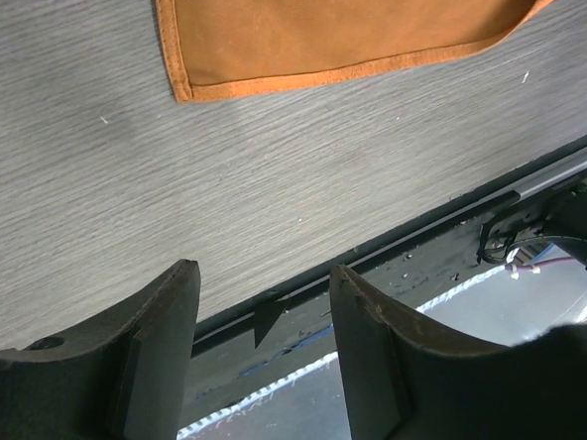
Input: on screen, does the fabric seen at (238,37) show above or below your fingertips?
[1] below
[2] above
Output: [2] above
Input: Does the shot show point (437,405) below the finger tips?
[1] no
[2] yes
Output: [2] yes
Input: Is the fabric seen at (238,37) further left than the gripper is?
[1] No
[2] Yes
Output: [2] Yes
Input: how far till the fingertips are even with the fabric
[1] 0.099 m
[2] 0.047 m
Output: [1] 0.099 m
